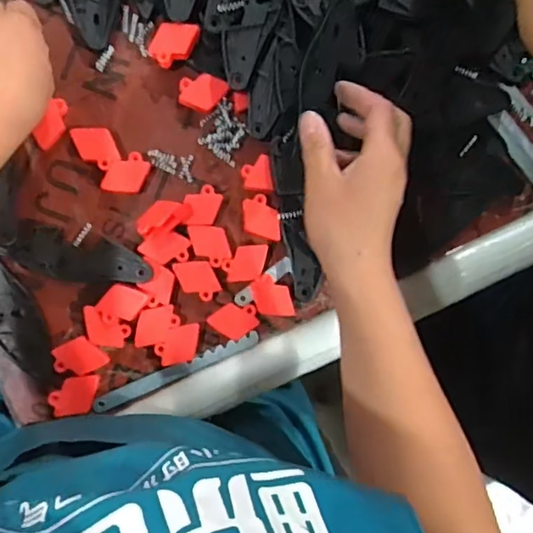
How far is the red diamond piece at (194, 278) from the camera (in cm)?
47.2
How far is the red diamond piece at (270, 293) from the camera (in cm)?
47.5
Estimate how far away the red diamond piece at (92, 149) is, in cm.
46.3
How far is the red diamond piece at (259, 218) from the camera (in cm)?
47.8
